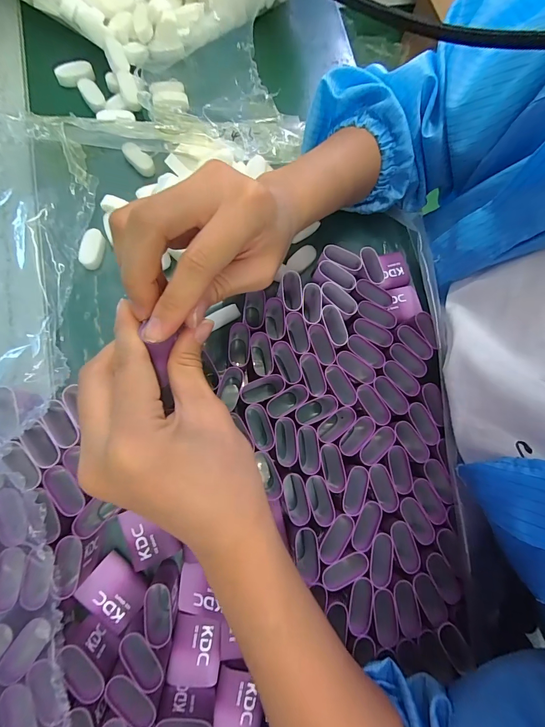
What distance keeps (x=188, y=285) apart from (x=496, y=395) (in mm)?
190

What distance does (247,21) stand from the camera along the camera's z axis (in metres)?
0.351

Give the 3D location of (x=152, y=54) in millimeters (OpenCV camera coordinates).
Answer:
(-123, -315, 331)

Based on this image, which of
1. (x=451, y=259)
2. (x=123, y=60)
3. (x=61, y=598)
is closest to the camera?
(x=61, y=598)

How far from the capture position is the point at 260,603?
148 mm

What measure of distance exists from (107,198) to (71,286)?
0.273 feet

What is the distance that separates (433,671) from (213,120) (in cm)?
47.0

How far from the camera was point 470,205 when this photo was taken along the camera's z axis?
0.846 feet

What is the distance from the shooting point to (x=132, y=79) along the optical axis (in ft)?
1.010

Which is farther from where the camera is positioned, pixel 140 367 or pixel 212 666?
pixel 212 666

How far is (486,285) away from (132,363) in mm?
247

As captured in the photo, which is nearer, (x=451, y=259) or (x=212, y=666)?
(x=212, y=666)

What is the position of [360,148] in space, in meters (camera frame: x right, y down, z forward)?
(0.071, -0.174, 0.261)

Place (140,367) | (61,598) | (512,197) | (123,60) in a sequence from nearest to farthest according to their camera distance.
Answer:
(140,367), (61,598), (512,197), (123,60)

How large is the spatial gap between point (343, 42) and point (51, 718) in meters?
0.686

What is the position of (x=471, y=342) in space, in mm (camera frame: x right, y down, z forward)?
(141, -15, 230)

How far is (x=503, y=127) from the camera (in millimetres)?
223

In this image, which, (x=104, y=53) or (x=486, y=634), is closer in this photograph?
(x=486, y=634)

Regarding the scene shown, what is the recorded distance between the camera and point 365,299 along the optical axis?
26.8cm

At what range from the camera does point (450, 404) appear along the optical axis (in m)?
0.236

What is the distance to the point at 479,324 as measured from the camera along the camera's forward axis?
23.8 centimetres

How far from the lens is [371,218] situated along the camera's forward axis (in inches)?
12.79

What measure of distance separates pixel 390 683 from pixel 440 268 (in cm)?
30.6
